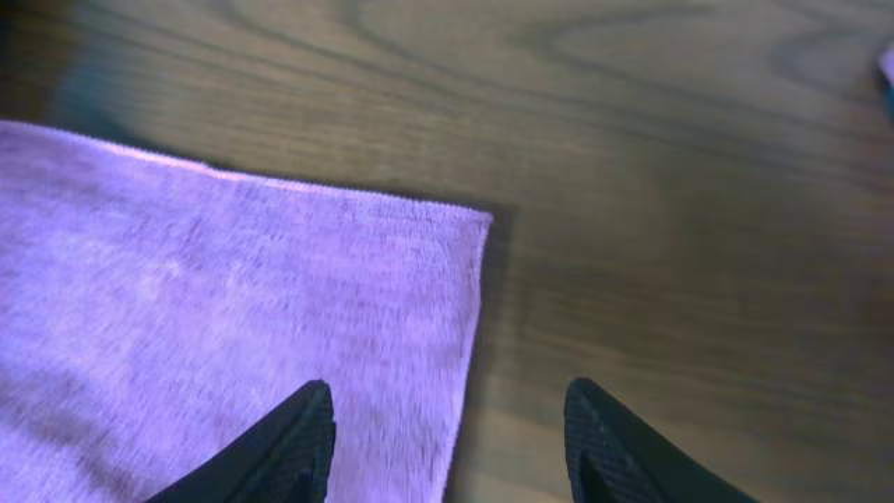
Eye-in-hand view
1. Is the purple cloth seen at (210, 287) positioned less than 13cm from the arm's fingertips? True or false?
false
